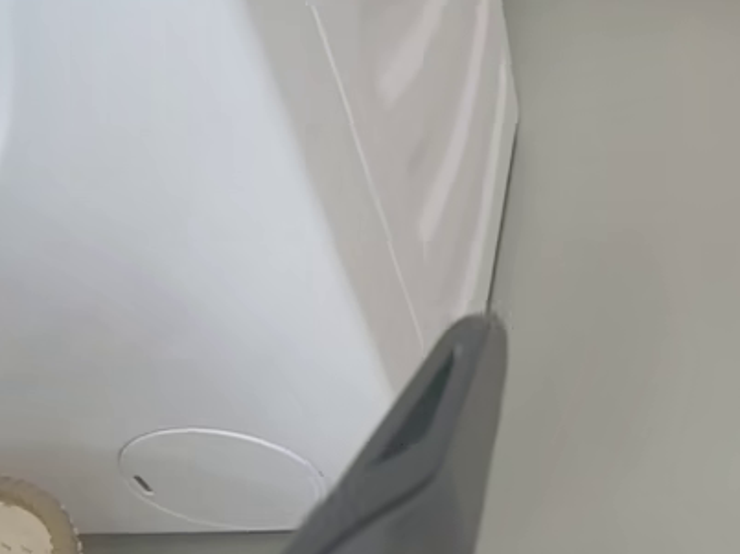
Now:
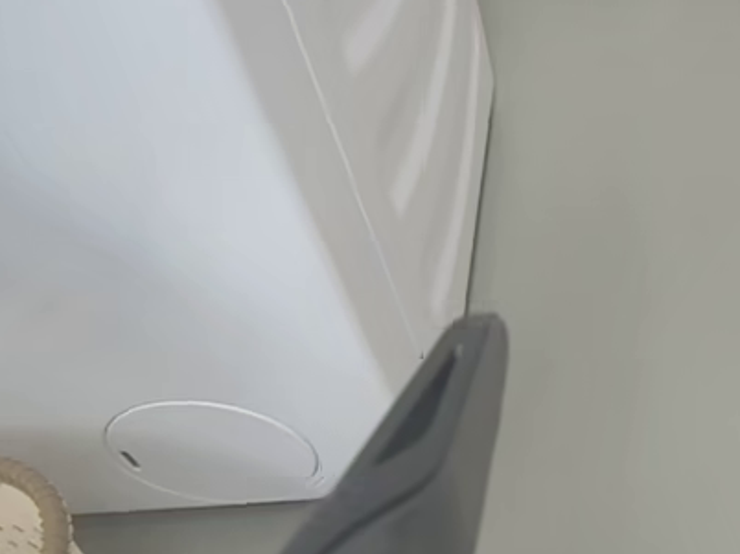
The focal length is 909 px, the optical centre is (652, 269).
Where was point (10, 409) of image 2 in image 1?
[25, 429]
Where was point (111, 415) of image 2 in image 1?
[126, 438]
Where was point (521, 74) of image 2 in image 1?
[546, 103]
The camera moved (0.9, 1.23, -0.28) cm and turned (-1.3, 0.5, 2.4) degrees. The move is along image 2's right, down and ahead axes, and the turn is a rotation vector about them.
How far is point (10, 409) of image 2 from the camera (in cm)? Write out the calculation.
In image 1: (25, 429)
Lens distortion: small
Corrected for the turn = (25, 429) rotated by (1.3, -0.5, -2.4) degrees = (23, 435)
Parallax in y = 435 - 409 = 26 px
Pixels from centre = 435 - 269 = 166 px
Depth = (focal length * move down - pixels from centre * move ahead) / parallax = (909 * 1.23 - 166 * (-0.28)) / 26 = (1118.07 - (-46.48)) / 26 = 1164.55 / 26 = 44.8 cm
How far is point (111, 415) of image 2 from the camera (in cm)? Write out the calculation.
In image 1: (126, 438)
Lens distortion: small
Corrected for the turn = (126, 438) rotated by (1.3, -0.5, -2.4) degrees = (125, 440)
Parallax in y = 440 - 415 = 25 px
Pixels from centre = 440 - 269 = 171 px
Depth = (focal length * move down - pixels from centre * move ahead) / parallax = (909 * 1.23 - 171 * (-0.28)) / 25 = (1118.07 - (-47.88)) / 25 = 1165.95 / 25 = 46.6 cm
